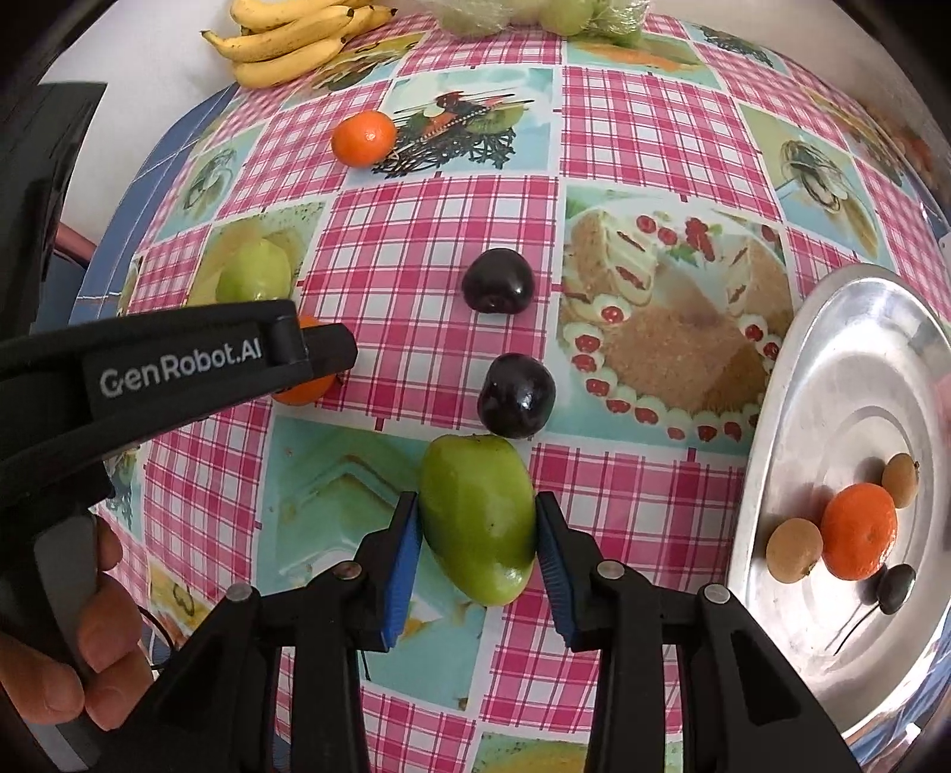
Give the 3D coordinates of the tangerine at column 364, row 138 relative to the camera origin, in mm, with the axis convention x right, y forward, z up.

(-57, 146, 141)

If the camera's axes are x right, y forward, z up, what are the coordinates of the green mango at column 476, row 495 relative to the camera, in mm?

(1, 101, -24)

